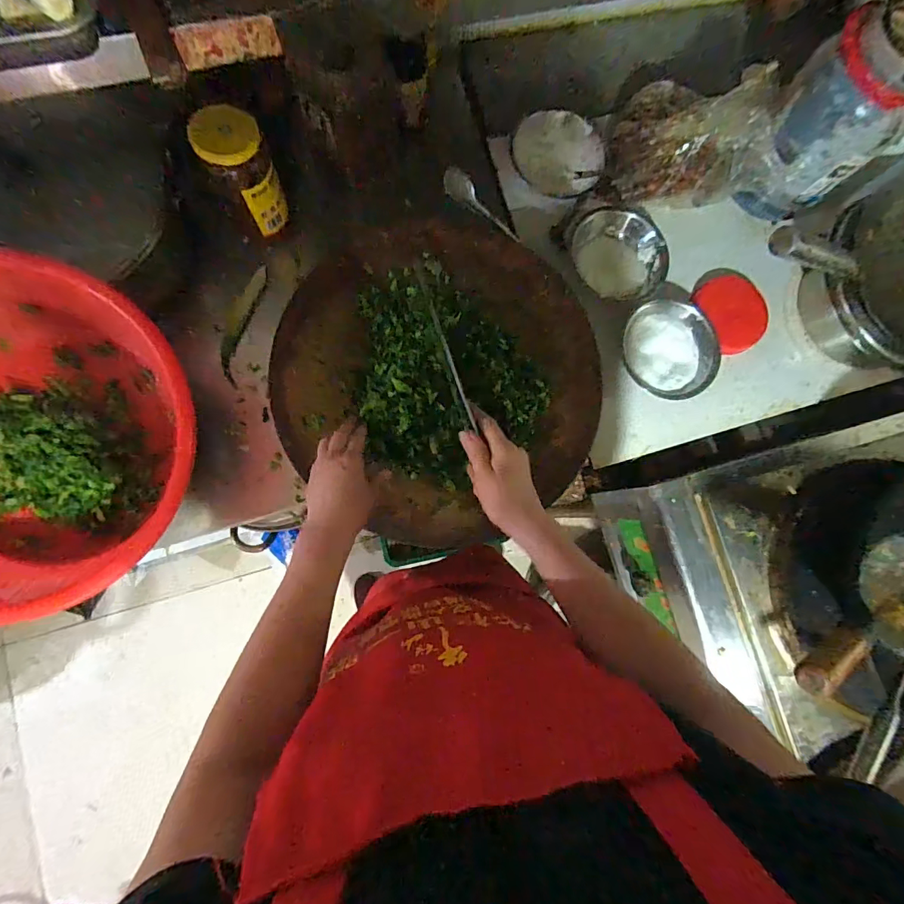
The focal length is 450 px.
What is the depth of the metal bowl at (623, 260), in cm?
73.4
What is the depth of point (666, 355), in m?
0.708
